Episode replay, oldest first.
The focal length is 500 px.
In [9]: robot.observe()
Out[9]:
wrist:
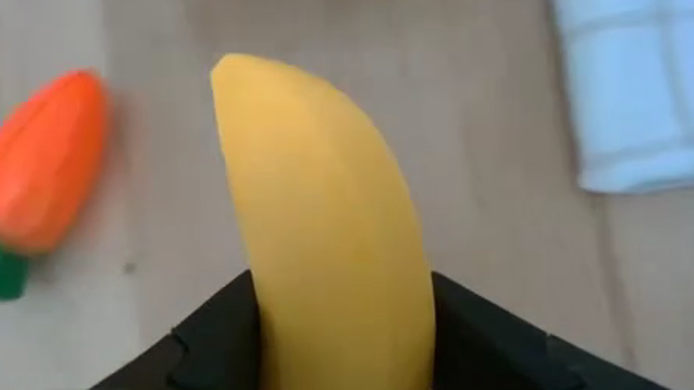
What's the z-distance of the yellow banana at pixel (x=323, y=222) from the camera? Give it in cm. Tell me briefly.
That's 8.0cm.

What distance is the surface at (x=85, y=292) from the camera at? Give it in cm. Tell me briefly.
It's roughly 19.1cm from the lens.

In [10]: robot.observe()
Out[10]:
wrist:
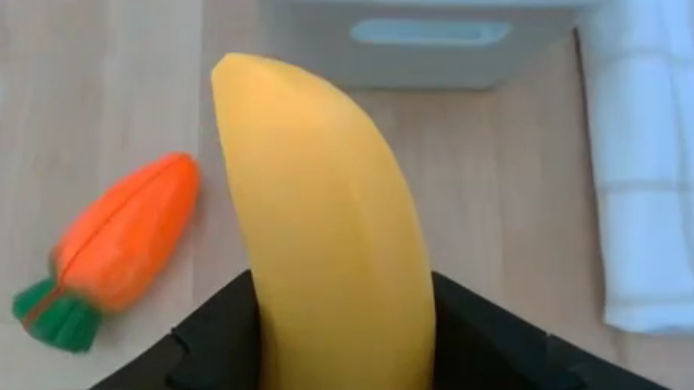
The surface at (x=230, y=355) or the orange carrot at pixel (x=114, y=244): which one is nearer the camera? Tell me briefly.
It's the surface at (x=230, y=355).

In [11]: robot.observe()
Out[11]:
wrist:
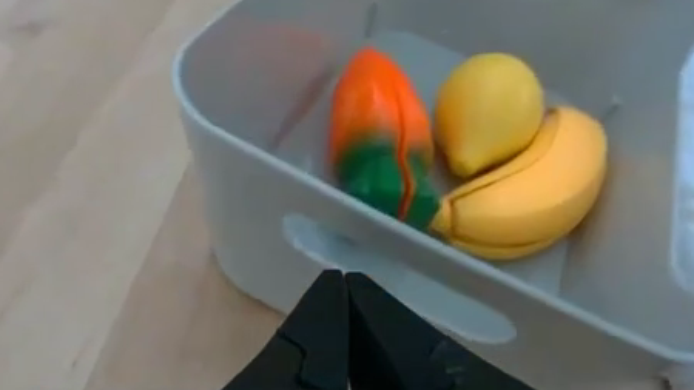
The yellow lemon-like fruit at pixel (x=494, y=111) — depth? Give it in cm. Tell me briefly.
About 19.9cm from the camera.

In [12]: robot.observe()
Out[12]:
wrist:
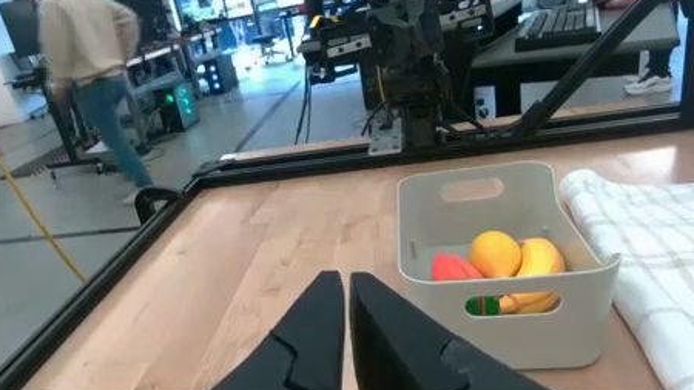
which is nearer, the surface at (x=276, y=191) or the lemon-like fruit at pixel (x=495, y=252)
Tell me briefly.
The lemon-like fruit at pixel (x=495, y=252) is closer to the camera.

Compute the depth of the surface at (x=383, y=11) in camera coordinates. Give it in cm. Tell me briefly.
The surface at (x=383, y=11) sits about 53.4cm away.

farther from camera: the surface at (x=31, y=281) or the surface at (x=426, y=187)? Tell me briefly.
I think the surface at (x=31, y=281).

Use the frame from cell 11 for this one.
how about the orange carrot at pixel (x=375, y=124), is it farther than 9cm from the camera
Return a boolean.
true

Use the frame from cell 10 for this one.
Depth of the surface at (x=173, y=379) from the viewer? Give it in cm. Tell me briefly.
Roughly 5.9cm from the viewpoint.

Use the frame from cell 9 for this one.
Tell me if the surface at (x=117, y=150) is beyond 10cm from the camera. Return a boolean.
true

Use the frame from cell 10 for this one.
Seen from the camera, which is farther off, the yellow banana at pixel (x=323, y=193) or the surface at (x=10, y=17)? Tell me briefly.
The surface at (x=10, y=17) sits farther back.

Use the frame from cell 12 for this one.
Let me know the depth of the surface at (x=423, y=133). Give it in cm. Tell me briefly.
Maybe 75.7cm.

